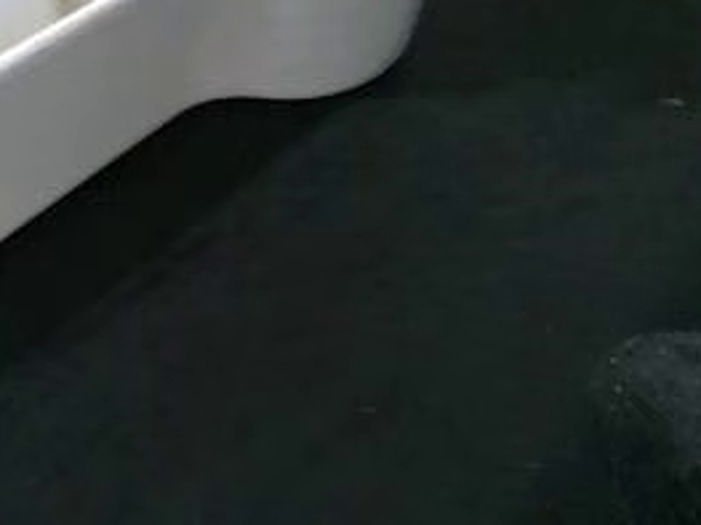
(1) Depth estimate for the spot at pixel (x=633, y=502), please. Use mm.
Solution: 95 mm
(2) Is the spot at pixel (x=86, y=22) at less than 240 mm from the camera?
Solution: yes
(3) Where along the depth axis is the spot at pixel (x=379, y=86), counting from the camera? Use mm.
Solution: 205 mm
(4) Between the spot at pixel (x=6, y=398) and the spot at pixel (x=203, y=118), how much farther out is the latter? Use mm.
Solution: 42 mm
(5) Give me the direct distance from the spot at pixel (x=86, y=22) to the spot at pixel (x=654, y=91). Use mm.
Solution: 113 mm
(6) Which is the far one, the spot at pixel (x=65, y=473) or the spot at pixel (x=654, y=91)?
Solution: the spot at pixel (x=654, y=91)
